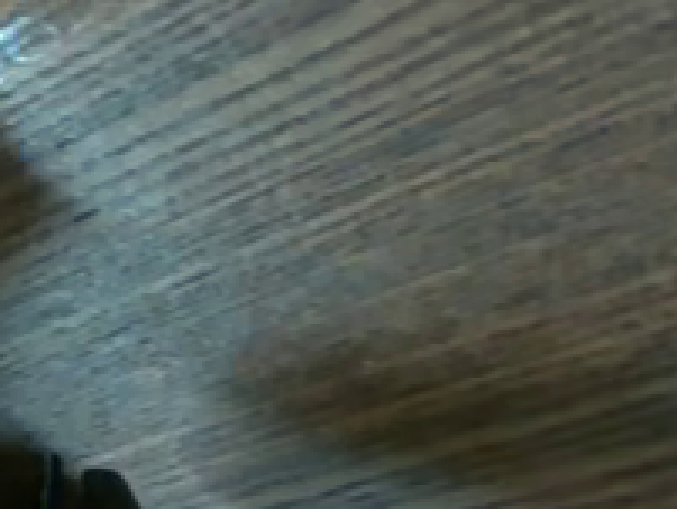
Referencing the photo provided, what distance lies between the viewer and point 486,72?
0.100 m

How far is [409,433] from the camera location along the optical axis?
109mm

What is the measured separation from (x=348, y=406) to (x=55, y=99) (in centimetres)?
4.2

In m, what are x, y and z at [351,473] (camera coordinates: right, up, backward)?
(0.001, -0.021, -0.111)

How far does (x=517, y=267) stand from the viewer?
10.3 centimetres

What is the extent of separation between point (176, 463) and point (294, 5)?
0.048m

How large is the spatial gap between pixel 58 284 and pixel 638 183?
5.7cm

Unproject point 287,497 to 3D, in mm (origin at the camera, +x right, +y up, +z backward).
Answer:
(-6, -24, -113)

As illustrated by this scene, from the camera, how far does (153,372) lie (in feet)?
0.374

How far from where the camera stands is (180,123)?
4.23 inches

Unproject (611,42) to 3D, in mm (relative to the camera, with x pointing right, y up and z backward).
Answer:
(22, 18, -97)

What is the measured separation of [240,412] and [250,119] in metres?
0.029

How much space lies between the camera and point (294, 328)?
10.9cm

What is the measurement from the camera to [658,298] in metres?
0.101

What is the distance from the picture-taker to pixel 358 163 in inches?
4.11

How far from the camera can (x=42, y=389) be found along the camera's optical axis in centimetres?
11.8

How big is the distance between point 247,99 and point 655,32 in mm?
35
